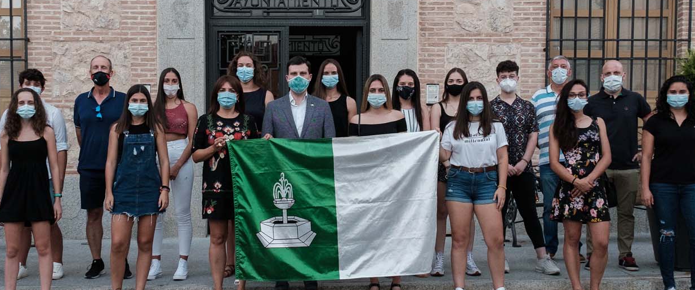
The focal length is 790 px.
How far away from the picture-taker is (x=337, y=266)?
6545 millimetres

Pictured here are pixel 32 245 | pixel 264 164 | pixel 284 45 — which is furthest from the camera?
pixel 284 45

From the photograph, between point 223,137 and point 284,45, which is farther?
point 284,45

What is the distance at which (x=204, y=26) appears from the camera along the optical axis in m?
10.4

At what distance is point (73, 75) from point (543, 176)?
20.3ft

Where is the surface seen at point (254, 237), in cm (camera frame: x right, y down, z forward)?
(-76, 76, 643)

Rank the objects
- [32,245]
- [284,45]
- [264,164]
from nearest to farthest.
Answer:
1. [264,164]
2. [32,245]
3. [284,45]

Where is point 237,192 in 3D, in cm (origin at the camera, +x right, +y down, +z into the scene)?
(-91, 39, 643)

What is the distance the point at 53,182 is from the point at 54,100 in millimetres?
4245

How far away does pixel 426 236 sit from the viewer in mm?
6664

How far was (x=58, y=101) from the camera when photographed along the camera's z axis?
10252 millimetres

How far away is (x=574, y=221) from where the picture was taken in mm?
6502

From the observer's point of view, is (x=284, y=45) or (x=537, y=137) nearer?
(x=537, y=137)

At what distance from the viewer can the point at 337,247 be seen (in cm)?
656

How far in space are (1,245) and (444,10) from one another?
641 centimetres

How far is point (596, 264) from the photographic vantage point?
6614mm

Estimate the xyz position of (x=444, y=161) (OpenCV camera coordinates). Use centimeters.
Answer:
(81, 14, 667)

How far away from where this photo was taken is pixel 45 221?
6201 mm

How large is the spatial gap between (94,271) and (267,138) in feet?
7.39

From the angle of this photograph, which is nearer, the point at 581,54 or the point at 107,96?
the point at 107,96

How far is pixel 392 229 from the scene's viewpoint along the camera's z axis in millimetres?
6656

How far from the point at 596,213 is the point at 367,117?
202 centimetres

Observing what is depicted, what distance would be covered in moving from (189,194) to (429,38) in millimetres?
4600
